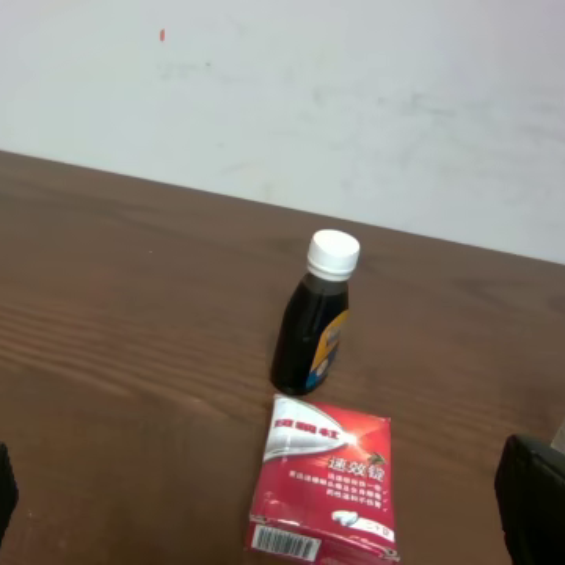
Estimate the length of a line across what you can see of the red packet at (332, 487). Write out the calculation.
True span ~ 6.5 cm
Edges: (260, 472), (391, 500)
Apparent span = sqrt((391 - 260)**2 + (500 - 472)**2) = 134 px
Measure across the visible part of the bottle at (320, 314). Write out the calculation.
True span ~ 3.7 cm
Edges: (288, 305), (344, 321)
Apparent span = sqrt((344 - 288)**2 + (321 - 305)**2) = 58 px
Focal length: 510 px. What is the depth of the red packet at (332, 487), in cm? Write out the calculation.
Distance = focal length * true span / apparent span = 510 * 6.5 / 134 = 24.7 cm
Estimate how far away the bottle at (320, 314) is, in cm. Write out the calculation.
Distance = focal length * true span / apparent span = 510 * 3.7 / 58 = 32.5 cm
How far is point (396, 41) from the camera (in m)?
0.494
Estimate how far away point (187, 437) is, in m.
0.307
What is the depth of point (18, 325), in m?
0.372
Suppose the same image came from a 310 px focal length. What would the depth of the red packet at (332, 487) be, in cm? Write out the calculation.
Distance = focal length * true span / apparent span = 310 * 6.5 / 134 = 15.0 cm
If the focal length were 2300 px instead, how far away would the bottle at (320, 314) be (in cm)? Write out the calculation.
Distance = focal length * true span / apparent span = 2300 * 3.7 / 58 = 146.7 cm
